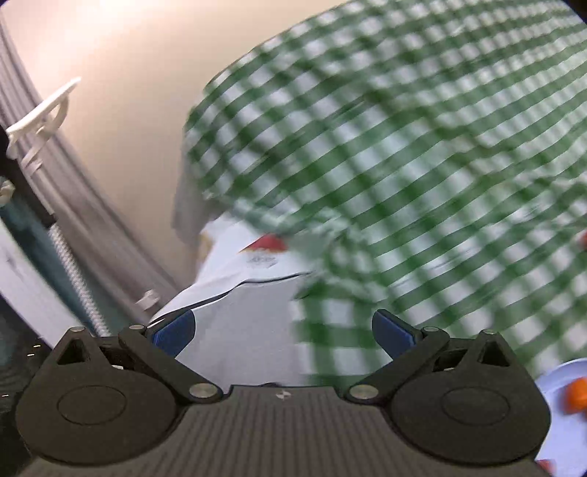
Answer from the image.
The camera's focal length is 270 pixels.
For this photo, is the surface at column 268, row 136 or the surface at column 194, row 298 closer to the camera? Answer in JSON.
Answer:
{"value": "surface at column 194, row 298"}
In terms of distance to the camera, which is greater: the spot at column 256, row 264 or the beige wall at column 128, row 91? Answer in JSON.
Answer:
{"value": "beige wall"}
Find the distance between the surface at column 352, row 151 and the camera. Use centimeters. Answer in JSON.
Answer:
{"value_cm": 42.1}
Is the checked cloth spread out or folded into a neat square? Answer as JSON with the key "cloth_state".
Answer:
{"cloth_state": "spread out"}
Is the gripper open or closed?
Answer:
open
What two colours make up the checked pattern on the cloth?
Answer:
green and white
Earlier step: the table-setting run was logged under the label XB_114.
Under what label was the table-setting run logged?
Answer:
The table-setting run was logged under the label XB_114.
